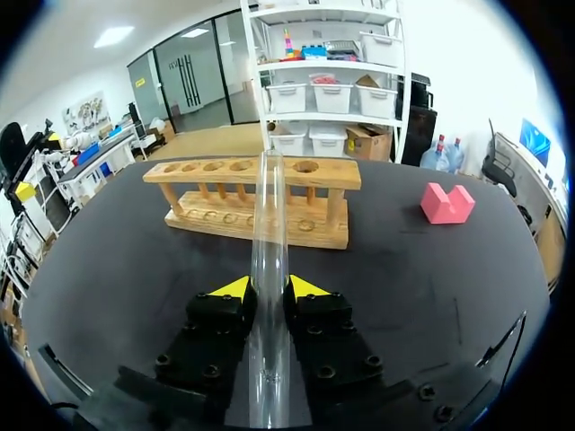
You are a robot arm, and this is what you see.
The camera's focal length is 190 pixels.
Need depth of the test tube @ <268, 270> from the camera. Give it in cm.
9.7cm

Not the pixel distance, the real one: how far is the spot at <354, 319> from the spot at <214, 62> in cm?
371.4cm

